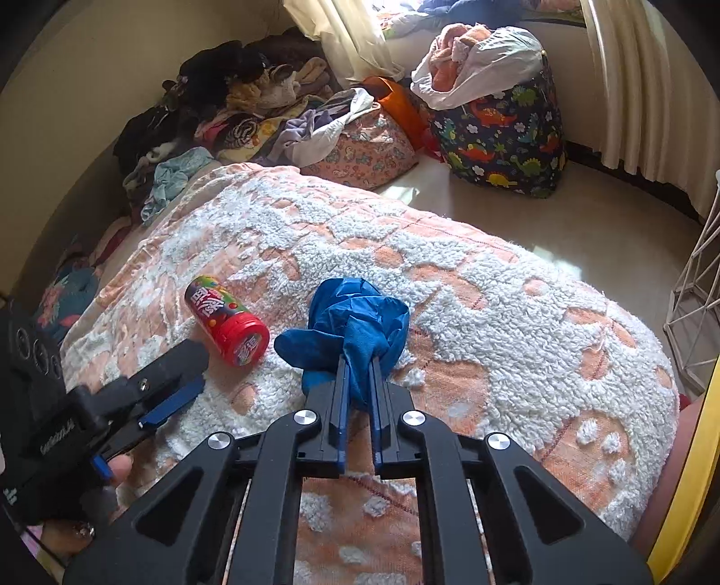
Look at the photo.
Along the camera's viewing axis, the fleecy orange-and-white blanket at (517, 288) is 12.5 centimeters out.
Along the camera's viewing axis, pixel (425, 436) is 6.7 centimeters out.
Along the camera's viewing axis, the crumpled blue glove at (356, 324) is 11.9 centimeters out.
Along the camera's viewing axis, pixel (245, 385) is 15.2 centimeters out.
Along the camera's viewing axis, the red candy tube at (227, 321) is 15.4 centimeters out.
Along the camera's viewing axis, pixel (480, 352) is 11.4 centimeters out.
